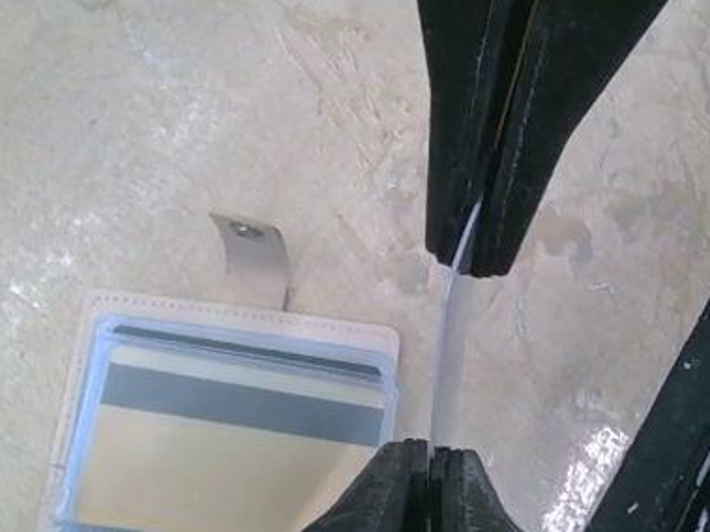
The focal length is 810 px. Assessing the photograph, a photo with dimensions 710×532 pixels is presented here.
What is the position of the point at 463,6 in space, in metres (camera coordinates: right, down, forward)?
(0.015, -0.036, 0.114)

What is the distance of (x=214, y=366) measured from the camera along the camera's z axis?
0.26 metres

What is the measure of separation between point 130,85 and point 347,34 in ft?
0.28

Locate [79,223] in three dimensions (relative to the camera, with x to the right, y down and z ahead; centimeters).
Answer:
(-9.1, -1.3, 28.8)

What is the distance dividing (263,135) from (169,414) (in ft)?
0.37

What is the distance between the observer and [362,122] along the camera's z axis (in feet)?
1.05

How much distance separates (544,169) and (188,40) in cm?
22.2

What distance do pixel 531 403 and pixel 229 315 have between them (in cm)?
11.1

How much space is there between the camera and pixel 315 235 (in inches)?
11.77

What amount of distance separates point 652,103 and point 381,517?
0.30m

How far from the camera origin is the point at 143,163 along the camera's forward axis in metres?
0.30

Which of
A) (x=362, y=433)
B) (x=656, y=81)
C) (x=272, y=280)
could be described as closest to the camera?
(x=362, y=433)

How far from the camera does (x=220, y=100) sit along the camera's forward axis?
0.31m

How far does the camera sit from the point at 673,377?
0.30m

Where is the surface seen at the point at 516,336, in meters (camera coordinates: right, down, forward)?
(0.061, 0.026, 0.297)

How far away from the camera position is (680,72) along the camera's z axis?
1.167 feet

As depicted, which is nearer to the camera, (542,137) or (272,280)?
(542,137)

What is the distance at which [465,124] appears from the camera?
127 millimetres

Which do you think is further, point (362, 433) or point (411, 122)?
point (411, 122)

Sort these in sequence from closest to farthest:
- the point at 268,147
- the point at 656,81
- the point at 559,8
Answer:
the point at 559,8, the point at 268,147, the point at 656,81

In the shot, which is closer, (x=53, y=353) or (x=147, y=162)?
(x=53, y=353)

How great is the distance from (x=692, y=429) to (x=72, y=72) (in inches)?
10.37

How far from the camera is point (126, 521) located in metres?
0.24
